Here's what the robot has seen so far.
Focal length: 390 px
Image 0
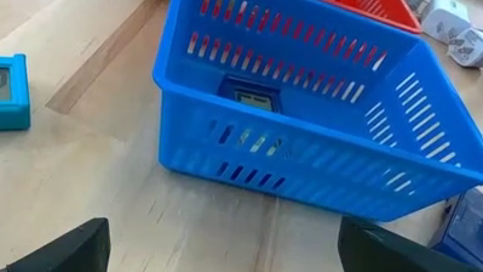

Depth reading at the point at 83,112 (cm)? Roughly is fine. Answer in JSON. {"result_cm": 19}
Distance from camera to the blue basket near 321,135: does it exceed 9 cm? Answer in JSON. {"result": true}
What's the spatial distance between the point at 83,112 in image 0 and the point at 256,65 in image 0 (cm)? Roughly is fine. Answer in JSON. {"result_cm": 11}
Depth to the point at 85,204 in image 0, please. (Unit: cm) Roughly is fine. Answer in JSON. {"result_cm": 15}
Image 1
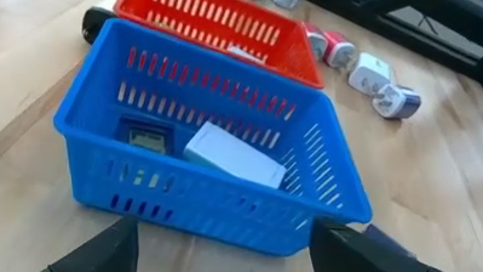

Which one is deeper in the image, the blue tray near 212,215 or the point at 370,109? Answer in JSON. {"result": "point at 370,109"}
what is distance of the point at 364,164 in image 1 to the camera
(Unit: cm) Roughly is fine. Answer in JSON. {"result_cm": 34}
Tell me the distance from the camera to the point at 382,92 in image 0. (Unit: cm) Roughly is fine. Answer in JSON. {"result_cm": 25}
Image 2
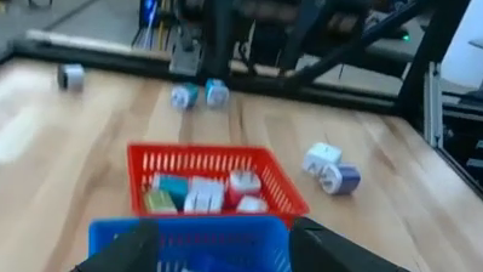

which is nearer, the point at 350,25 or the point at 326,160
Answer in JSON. {"result": "point at 350,25"}
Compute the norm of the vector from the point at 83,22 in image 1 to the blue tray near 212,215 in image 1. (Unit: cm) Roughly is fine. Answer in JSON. {"result_cm": 20}
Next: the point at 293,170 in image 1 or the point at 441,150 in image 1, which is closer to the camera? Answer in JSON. {"result": "point at 293,170 in image 1"}
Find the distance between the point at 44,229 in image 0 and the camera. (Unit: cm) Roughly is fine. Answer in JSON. {"result_cm": 14}
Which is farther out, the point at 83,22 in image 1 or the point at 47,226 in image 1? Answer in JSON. {"result": "point at 83,22 in image 1"}
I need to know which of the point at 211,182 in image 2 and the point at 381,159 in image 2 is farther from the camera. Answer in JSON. {"result": "point at 381,159 in image 2"}
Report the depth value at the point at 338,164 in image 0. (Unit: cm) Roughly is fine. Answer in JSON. {"result_cm": 17}
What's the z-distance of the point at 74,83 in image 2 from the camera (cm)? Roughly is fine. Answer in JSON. {"result_cm": 61}
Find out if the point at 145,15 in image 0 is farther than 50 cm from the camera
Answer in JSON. {"result": false}
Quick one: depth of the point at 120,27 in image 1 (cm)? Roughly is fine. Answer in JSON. {"result_cm": 23}
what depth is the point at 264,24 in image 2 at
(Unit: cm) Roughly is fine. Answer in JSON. {"result_cm": 42}
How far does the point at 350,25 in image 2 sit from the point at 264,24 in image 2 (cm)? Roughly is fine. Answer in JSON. {"result_cm": 8}
